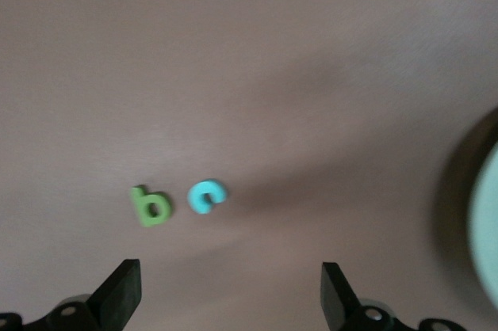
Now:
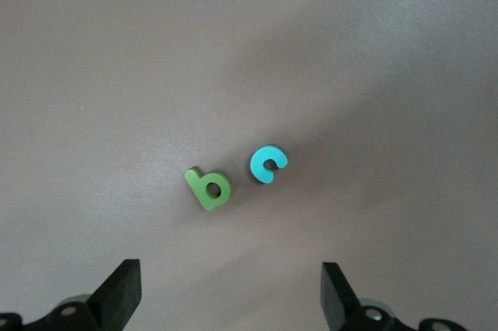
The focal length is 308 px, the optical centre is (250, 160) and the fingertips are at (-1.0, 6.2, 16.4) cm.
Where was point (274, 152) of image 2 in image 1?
[215, 187]
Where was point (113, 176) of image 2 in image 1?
[66, 178]
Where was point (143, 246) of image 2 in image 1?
[86, 246]
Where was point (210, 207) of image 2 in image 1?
[148, 224]
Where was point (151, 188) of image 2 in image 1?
[98, 195]
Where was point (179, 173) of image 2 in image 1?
[127, 188]
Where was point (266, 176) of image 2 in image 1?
[202, 207]
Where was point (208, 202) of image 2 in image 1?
[147, 219]
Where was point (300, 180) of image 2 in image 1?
[241, 212]
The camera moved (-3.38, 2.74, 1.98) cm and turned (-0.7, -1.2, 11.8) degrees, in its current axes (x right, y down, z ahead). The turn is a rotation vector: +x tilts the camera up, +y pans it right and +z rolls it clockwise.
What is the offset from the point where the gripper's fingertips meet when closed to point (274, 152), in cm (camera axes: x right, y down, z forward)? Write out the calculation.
In image 1: (215, 187)
Lens distortion: small
With the camera's turn undone = (215, 187) rotated by (0.7, 1.2, -11.8) degrees = (227, 189)
Parallax in x = 227 - 274 = -47 px
Pixels from centre = 227 - 250 = -23 px
Depth = (focal length * move right - pixels from centre * move ahead) / parallax = (308 * (-3.38) - (-23) * 1.98) / (-47) = (-1041.04 - (-45.54)) / (-47) = -995.5 / (-47) = 21.2 cm
Right of the camera = (x - centre x) * depth / focal length = (274 - 250) * 21.2 / 308 = 1.7 cm
Down from the camera = (y - centre y) * depth / focal length = (152 - 160) * 21.2 / 308 = -0.6 cm
Offset = (right, down, depth) - fingertips = (1.7, -0.6, 21.2) - (-1.0, 6.2, 16.4) = (2.7, -6.8, 4.8) cm
Is that point where the fingertips would close? no
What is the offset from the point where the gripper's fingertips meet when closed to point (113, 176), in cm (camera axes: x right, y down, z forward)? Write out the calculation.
In image 1: (66, 178)
Lens distortion: small
With the camera's turn undone = (66, 178) rotated by (0.7, 1.2, -11.8) degrees = (82, 210)
Parallax in y = 210 - 176 = 34 px
Pixels from centre = 210 - 160 = 50 px
Depth = (focal length * move down - pixels from centre * move ahead) / parallax = (308 * 2.74 - 50 * 1.98) / 34 = (843.92 - 99) / 34 = 744.92 / 34 = 21.9 cm
Right of the camera = (x - centre x) * depth / focal length = (113 - 250) * 21.9 / 308 = -9.7 cm
Down from the camera = (y - centre y) * depth / focal length = (176 - 160) * 21.9 / 308 = 1.1 cm
Offset = (right, down, depth) - fingertips = (-9.7, 1.1, 21.9) - (-1.0, 6.2, 16.4) = (-8.7, -5.1, 5.5) cm
Is that point where the fingertips would close? no
